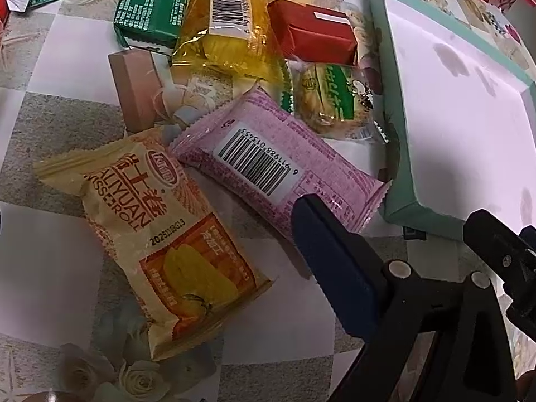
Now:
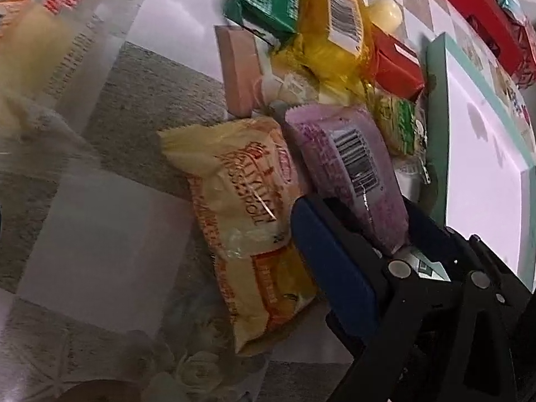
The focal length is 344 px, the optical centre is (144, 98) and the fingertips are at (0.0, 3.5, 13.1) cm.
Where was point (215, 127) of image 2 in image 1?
[99, 149]
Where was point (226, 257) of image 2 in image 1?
[122, 267]
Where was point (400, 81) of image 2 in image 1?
[327, 47]
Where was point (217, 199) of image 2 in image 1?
[98, 213]
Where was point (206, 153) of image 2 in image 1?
[74, 173]
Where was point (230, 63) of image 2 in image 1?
[126, 86]
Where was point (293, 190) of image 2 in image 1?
[180, 191]
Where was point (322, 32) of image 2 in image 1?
[206, 29]
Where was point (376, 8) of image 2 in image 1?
out of view
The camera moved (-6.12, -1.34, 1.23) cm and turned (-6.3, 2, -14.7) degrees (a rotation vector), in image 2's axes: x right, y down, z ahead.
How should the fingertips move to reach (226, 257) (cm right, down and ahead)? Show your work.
Match in image 1: (122, 267)
Lens distortion: too large to triangulate
Estimated depth ≈ 12.2 cm
Right of the camera ≈ 3.2 cm
Down from the camera ≈ 6.2 cm
Offset = (right, down, depth) − fingertips = (3.2, 6.2, 12.2) − (0.0, 3.5, 13.1) = (3.2, 2.7, -0.9) cm
Would the fingertips close on that exact spot? no
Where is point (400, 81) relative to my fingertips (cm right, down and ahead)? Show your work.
Match in image 1: (327, 47)
Lens distortion: too large to triangulate
Estimated depth ≈ 19.9 cm
Right of the camera ≈ 18.6 cm
Down from the camera ≈ -1.3 cm
Offset = (right, down, depth) − fingertips = (18.6, -1.3, 19.9) − (0.0, 3.5, 13.1) = (18.6, -4.8, 6.8) cm
Would the fingertips close on that exact spot? no
